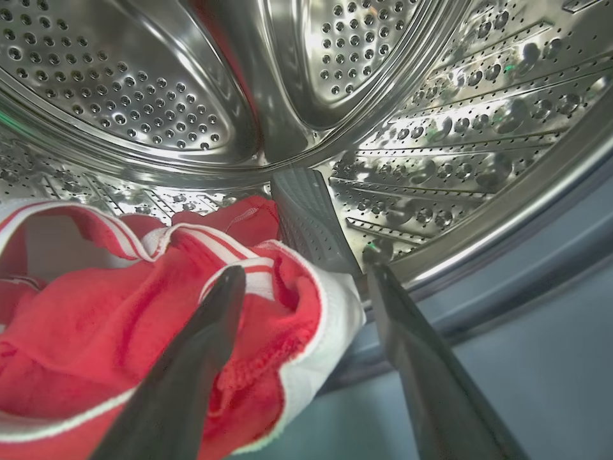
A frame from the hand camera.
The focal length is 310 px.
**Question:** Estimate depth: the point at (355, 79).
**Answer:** 34.1 centimetres

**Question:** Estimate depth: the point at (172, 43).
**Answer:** 31.3 centimetres

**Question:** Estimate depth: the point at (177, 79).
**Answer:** 33.5 centimetres

